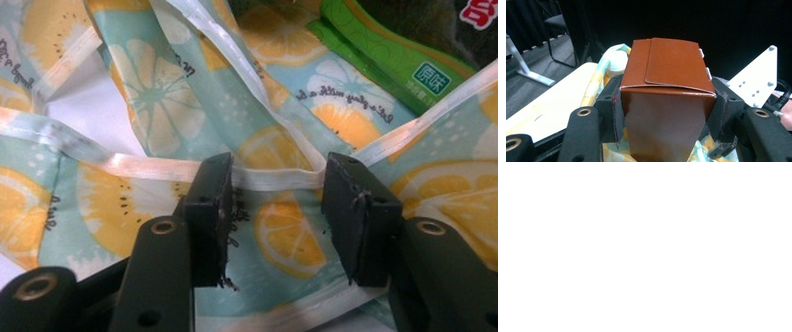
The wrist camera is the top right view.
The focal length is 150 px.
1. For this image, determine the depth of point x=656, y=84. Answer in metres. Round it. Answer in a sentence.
The distance from the camera to point x=656, y=84 is 0.08 metres.
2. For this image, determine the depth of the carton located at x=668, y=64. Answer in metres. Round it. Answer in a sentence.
The distance from the camera to the carton located at x=668, y=64 is 0.10 metres.
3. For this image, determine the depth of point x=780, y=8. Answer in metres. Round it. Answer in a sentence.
The distance from the camera to point x=780, y=8 is 0.82 metres.
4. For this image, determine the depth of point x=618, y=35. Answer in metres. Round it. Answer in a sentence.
The distance from the camera to point x=618, y=35 is 1.34 metres.
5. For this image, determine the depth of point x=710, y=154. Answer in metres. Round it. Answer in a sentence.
The distance from the camera to point x=710, y=154 is 0.24 metres.
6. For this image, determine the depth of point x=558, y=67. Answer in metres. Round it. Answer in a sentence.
The distance from the camera to point x=558, y=67 is 1.54 metres.
